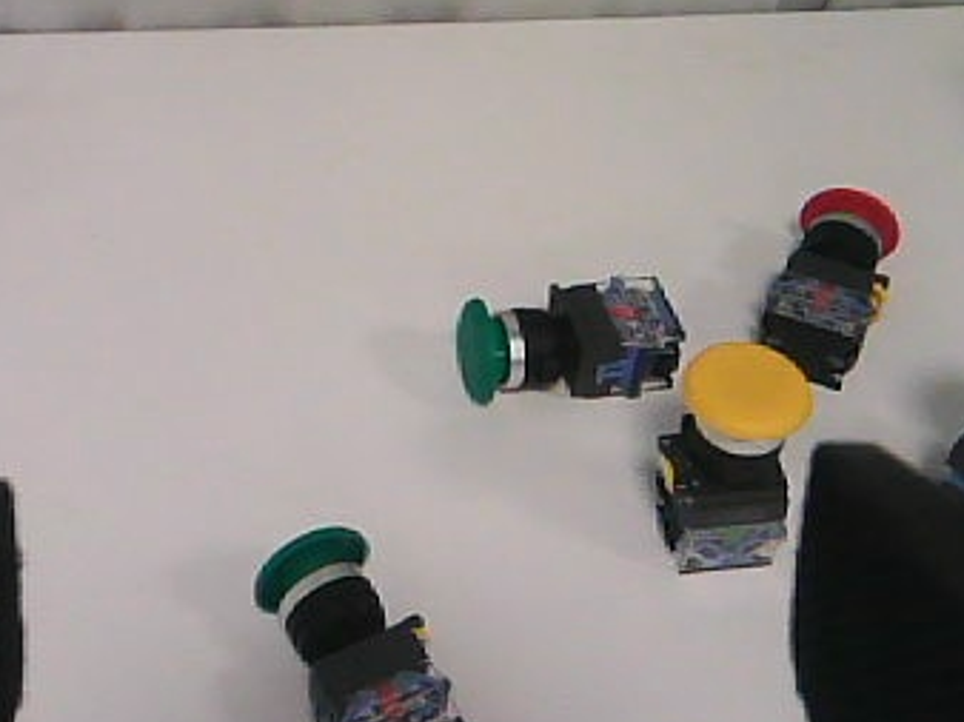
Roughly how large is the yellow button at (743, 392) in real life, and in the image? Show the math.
Physical span ≈ 3.8 cm
Opposite edges: (685, 392), (811, 392)
Span in the image = 811 − 685 = 126 px
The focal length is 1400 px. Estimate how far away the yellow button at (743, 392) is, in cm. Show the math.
Distance = focal length × physical span ÷ span in the image = 1400 × 3.8 ÷ 126 = 42.2 cm
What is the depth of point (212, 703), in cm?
42.1
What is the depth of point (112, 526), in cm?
46.5
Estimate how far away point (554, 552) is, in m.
0.464
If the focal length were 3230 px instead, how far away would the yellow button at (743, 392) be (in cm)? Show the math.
Distance = focal length × physical span ÷ span in the image = 3230 × 3.8 ÷ 126 = 97.4 cm
